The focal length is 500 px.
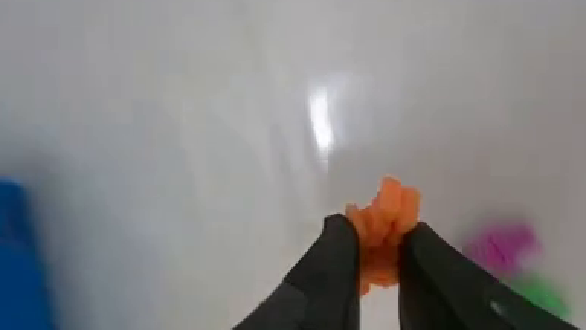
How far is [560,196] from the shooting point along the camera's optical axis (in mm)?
179

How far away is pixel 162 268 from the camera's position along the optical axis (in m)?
0.226

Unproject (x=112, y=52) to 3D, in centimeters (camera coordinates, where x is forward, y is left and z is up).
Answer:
(22.8, 8.1, 5.1)

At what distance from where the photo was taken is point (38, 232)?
241 millimetres

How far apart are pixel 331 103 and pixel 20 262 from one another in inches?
5.99

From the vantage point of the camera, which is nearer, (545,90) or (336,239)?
(336,239)

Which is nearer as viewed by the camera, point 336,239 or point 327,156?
point 336,239

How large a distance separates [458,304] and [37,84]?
0.230m

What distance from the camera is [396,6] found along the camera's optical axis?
0.633ft

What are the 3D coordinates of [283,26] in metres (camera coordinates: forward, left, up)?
(0.206, 0.004, 0.057)

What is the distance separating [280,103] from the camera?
208 millimetres

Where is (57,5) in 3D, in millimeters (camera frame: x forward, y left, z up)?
(235, 108, 74)

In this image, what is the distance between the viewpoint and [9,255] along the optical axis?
0.220m

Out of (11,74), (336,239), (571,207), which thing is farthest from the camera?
(11,74)

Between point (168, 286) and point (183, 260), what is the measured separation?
0.047 feet

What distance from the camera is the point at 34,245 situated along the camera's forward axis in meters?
0.237

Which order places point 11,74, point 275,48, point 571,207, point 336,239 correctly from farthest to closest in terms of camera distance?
point 11,74 → point 275,48 → point 571,207 → point 336,239

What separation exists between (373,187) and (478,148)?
4.4 centimetres

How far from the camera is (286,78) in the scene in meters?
0.207

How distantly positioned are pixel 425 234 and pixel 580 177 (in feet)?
0.380

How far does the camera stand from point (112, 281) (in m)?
0.233

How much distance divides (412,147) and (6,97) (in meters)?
0.191

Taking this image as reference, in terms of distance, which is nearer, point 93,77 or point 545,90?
point 545,90
